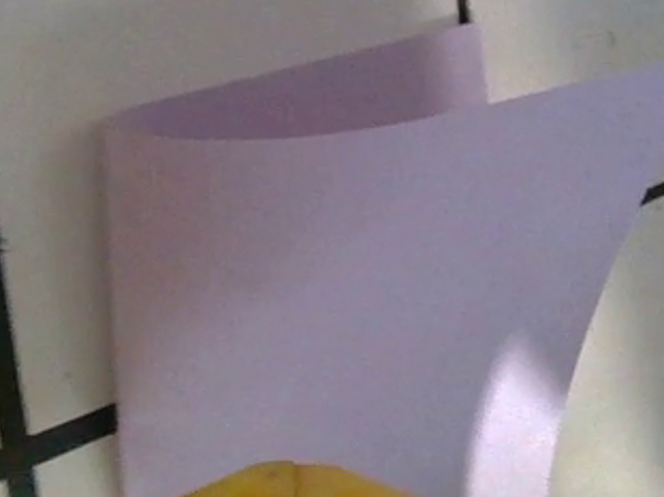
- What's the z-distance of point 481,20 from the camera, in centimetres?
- About 16.4 cm
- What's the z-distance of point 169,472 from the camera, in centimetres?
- About 11.7 cm
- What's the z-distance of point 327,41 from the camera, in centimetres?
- About 13.3 cm
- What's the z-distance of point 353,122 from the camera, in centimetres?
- About 14.0 cm
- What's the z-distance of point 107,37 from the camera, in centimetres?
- About 10.4 cm
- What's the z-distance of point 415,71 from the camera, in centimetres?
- About 15.1 cm
